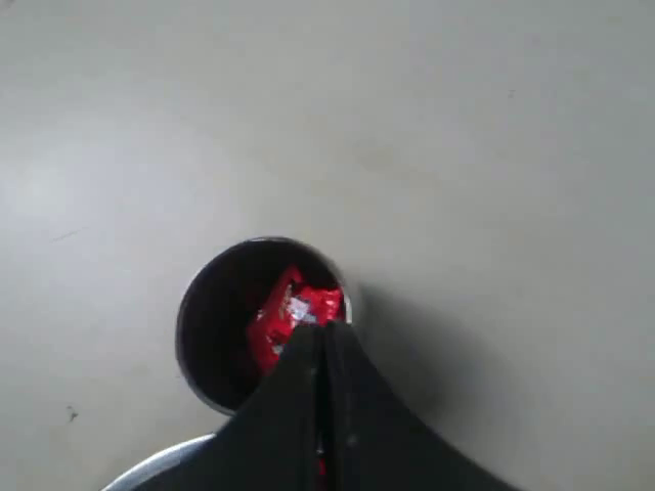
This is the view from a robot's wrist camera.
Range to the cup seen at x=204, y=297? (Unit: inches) 7.8 in
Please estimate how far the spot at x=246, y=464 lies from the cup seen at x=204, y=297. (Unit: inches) 5.5 in
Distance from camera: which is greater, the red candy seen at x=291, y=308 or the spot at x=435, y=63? the spot at x=435, y=63
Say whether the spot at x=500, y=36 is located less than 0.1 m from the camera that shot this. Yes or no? no
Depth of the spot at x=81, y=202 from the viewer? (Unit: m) 0.297 m
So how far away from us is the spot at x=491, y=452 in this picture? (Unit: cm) 23.4 cm
